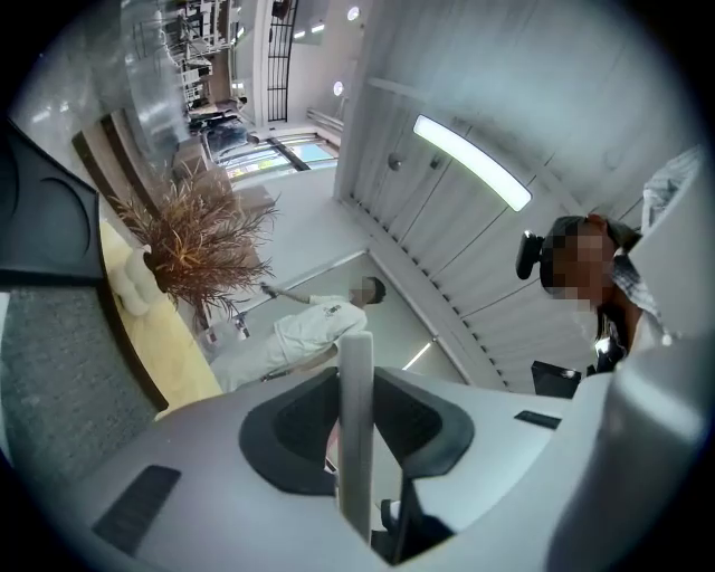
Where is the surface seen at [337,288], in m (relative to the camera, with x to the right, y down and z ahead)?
(-0.221, 0.033, 2.354)

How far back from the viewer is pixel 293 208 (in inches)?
102.57

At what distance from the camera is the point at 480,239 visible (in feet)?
4.97

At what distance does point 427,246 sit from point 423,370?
1698 mm

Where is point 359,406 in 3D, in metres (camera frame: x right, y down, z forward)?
(0.003, 0.070, 0.087)

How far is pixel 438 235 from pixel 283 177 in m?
3.11

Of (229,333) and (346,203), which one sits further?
(346,203)

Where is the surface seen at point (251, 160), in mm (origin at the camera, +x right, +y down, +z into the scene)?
(-2668, -3318, 3426)

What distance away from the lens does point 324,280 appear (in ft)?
7.76

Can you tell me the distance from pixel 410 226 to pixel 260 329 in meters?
2.39

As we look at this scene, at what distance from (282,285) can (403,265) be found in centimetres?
173.0

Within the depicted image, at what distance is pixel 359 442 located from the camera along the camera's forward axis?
0.255ft

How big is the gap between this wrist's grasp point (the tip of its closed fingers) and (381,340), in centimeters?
217.7

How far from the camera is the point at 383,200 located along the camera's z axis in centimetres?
238.7

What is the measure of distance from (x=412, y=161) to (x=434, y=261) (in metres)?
1.32

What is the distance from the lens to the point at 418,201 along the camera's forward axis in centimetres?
192.6

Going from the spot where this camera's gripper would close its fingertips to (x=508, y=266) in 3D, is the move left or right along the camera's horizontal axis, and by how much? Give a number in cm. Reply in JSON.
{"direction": "right", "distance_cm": 158.4}

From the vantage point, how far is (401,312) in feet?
7.87

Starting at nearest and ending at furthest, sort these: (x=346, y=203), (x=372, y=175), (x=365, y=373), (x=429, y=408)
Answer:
(x=429, y=408), (x=365, y=373), (x=372, y=175), (x=346, y=203)

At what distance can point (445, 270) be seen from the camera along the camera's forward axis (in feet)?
6.89

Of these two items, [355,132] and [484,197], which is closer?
[484,197]

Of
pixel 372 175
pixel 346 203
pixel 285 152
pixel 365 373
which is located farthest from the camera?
pixel 285 152

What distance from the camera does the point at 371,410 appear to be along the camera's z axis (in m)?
0.09

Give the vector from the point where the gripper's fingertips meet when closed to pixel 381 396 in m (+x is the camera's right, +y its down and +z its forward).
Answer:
(0.008, 0.010, -0.023)

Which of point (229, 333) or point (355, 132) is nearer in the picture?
point (229, 333)

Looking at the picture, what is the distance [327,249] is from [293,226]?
683mm

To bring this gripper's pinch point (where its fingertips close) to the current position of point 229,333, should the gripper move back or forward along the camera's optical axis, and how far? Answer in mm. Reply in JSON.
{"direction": "forward", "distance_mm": 1309}
